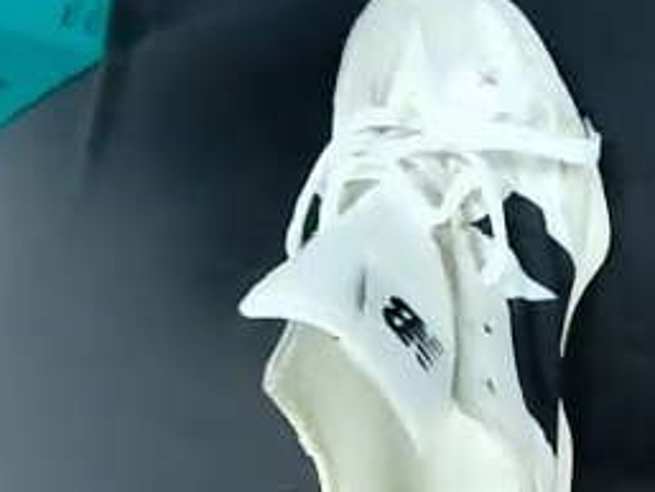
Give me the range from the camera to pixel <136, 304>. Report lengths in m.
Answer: Estimated at 0.345 metres.
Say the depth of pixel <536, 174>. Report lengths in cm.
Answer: 16.6 centimetres.
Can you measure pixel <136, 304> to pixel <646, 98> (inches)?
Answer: Approximately 12.6 inches.
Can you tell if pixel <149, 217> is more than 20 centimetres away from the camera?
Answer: yes
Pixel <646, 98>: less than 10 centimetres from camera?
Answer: no
